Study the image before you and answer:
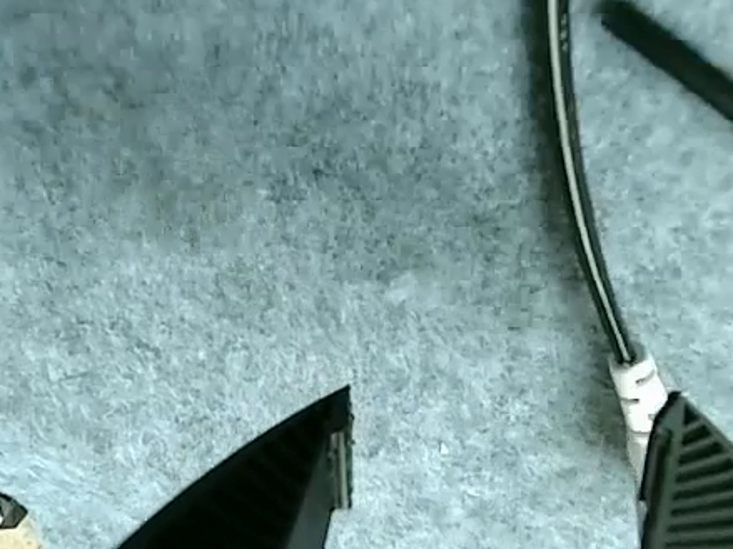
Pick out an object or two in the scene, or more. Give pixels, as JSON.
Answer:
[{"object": "white cord collar", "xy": [635, 392]}]

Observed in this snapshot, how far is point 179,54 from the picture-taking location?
0.439ft

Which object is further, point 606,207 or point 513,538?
point 513,538

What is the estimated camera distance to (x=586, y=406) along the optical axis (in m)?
0.150

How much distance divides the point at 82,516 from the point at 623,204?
175 millimetres

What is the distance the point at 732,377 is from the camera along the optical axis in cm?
13.8

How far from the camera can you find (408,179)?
0.440 feet

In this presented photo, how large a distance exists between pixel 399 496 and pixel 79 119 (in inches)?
4.23

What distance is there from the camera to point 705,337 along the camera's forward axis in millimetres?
135

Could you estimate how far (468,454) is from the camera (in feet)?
0.539

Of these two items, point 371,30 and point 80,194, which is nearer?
point 371,30

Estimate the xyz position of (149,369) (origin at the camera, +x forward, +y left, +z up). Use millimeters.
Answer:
(177, 51, -22)

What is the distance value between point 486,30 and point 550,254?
0.040 meters

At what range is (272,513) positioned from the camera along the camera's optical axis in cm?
9.8

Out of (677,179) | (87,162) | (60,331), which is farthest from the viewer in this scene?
(60,331)

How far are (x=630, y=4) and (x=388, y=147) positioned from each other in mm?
44

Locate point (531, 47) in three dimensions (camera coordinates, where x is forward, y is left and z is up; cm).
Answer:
(11.7, -2.5, 3.5)

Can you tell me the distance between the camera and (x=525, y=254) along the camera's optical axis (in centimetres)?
13.6
